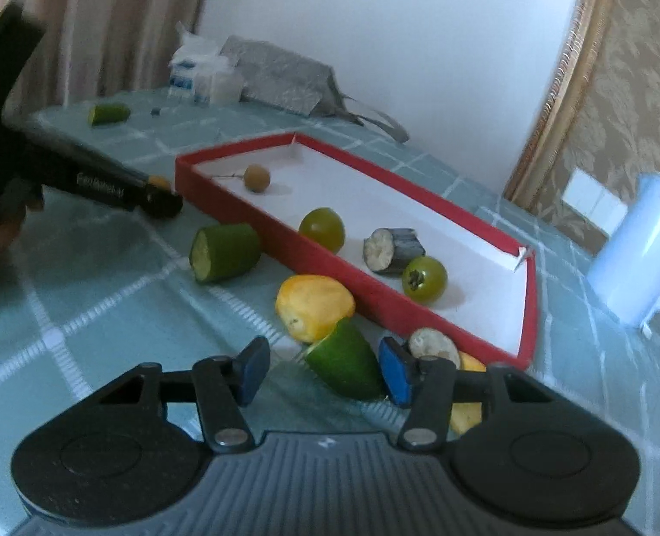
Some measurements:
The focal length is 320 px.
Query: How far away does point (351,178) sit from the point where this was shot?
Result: 36.6 centimeters
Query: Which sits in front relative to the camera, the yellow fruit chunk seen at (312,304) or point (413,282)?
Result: the yellow fruit chunk seen at (312,304)
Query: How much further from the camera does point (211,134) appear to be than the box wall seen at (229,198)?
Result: 17.7 centimeters
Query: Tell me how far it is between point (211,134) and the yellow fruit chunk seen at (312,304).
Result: 34.8 centimeters
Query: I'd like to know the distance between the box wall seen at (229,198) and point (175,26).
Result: 120.6 centimeters
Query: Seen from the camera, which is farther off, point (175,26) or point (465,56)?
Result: point (175,26)
